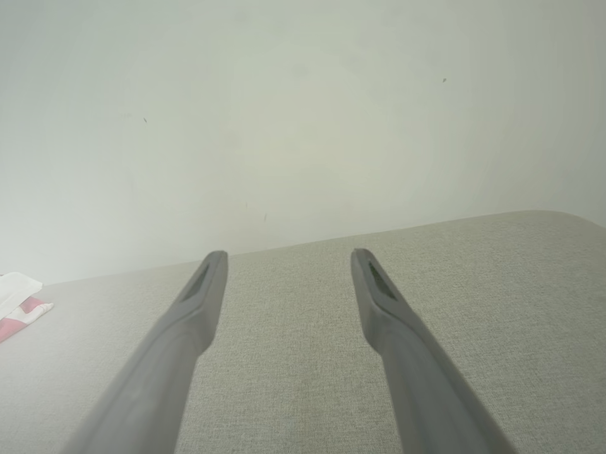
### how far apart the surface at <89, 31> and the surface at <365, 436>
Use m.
0.782

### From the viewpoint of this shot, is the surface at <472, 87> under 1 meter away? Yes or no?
yes

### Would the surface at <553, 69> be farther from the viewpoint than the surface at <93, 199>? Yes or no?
no

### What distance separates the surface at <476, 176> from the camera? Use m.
0.630

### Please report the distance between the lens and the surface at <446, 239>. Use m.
0.424

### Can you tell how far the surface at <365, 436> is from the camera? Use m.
0.196

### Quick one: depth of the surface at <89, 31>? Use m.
0.590

